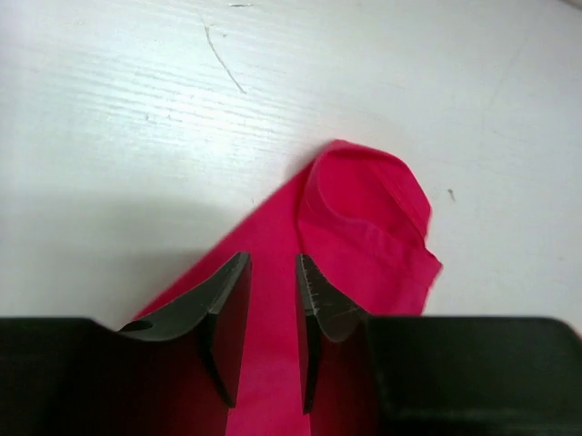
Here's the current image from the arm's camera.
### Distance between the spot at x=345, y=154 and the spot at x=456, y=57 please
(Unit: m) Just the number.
0.121

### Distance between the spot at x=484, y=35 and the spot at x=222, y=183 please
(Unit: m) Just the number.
0.227

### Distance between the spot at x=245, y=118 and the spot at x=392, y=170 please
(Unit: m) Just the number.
0.101

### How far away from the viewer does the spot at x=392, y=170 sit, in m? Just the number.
0.234

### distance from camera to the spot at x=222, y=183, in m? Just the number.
0.208

